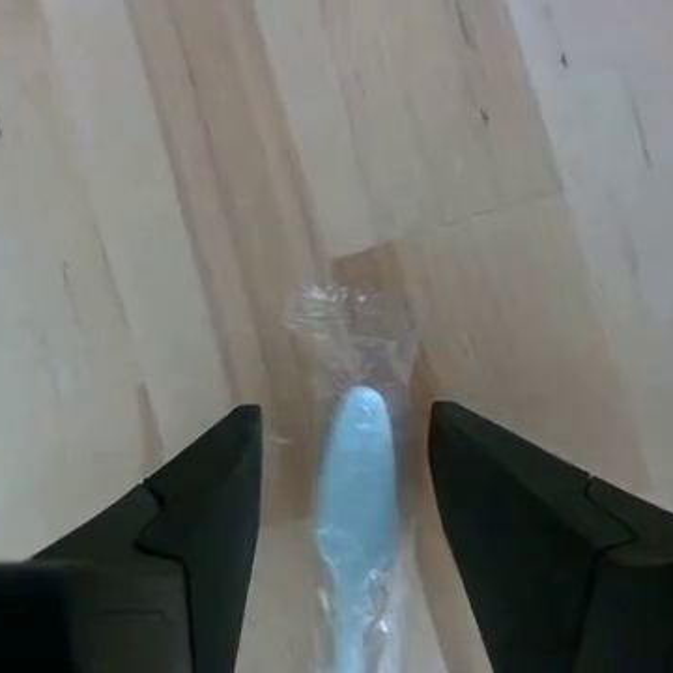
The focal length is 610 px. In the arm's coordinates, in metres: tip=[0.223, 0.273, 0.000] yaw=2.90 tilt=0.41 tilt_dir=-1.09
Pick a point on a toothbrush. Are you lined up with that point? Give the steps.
Toothbrush: at (359, 486)
Going straight down, the gripper lands at: (359, 435)
Gap right in the picture ≈ 0.001 m
Gap up in the picture ≈ -0.009 m
Picture right, in the arm's axes = (cos(yaw), sin(yaw)) = (cos(2.90), sin(2.90)) = (-0.971, 0.239)
Picture up, in the arm's axes = (-sin(yaw), cos(yaw)) = (-0.239, -0.971)
Move = gap right × picture right + gap up × picture up = 0.001 × (-0.971, 0.239) + (-0.009) × (-0.239, -0.971) = (0.001, 0.009) m
Goal = tip + move = (0.223, 0.273) + (0.001, 0.009) = (0.224, 0.282) m
Distance to move = √(0.001² + 0.009²) = 0.009 m
Lined up (within 0.02 m)? 0.009 < 0.02, so yes
